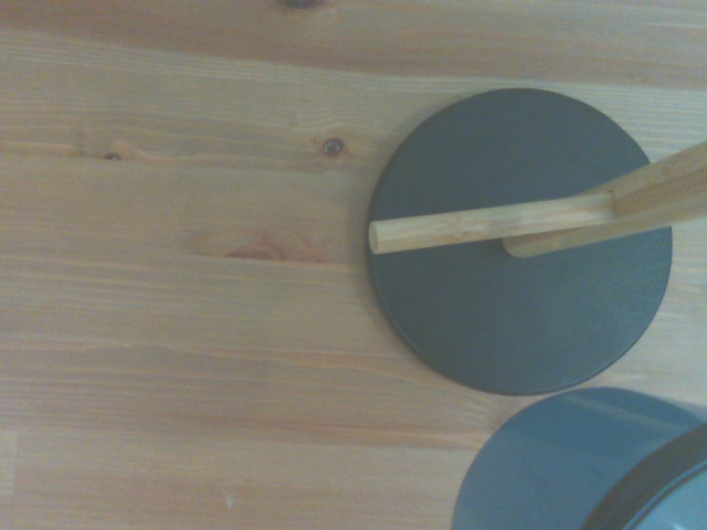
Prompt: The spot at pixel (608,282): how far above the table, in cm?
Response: Its height is 1.5 cm.

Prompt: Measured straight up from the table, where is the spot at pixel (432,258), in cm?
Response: Its height is 1.5 cm.

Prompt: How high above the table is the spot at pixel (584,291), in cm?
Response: It's 1.5 cm up.

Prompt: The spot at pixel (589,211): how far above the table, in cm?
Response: Its height is 14.1 cm.

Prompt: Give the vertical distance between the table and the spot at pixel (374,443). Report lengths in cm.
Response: Its height is 0.0 cm.

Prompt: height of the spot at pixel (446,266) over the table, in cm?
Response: It's 1.5 cm up.

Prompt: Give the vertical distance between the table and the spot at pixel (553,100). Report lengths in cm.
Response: Its height is 1.5 cm.

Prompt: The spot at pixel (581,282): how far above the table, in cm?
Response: Its height is 1.5 cm.

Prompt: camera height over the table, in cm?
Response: It's 34.5 cm up.

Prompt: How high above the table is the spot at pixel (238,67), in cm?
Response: It's 0.0 cm up.

